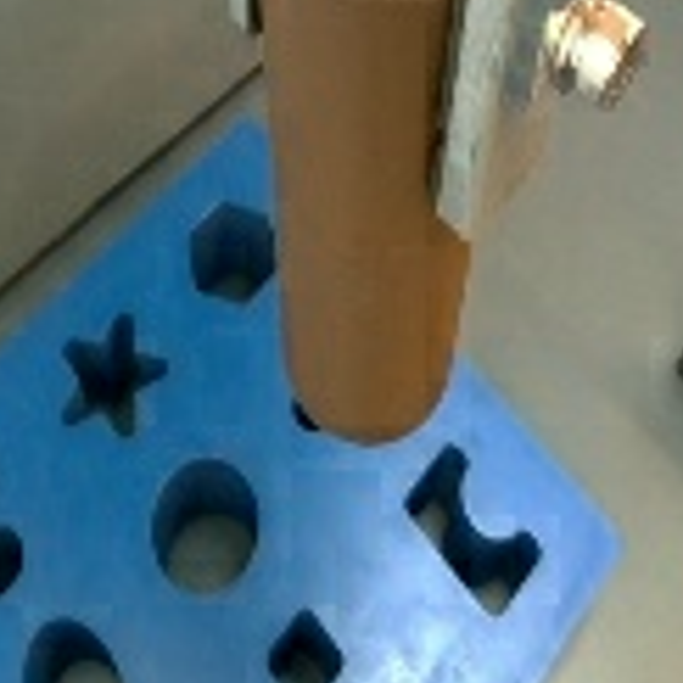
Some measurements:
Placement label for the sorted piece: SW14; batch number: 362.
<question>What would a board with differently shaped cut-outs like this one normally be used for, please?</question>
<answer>Sorting or fitting matching shapes.</answer>
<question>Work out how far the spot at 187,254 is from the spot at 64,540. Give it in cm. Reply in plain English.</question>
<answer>The spot at 187,254 and the spot at 64,540 are 11.0 cm apart.</answer>
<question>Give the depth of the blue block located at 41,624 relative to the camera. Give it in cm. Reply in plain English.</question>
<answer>The distance between the camera and the blue block located at 41,624 comes out to 33.7 cm.</answer>
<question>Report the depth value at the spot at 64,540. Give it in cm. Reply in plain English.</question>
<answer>From the look of it, the spot at 64,540 is 34.9 cm from the camera.</answer>
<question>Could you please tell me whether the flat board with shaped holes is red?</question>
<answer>No, the board with shaped holes is blue.</answer>
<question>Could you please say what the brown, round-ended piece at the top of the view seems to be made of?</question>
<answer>It seems to be made of plastic, though wood or another smooth material is possible.</answer>
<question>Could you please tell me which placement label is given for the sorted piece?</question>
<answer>The placement label for the sorted piece is SW14.</answer>
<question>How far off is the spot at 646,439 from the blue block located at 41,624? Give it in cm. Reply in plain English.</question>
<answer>As the crow flies, the blue block located at 41,624 to the spot at 646,439 is 28.7 cm.</answer>
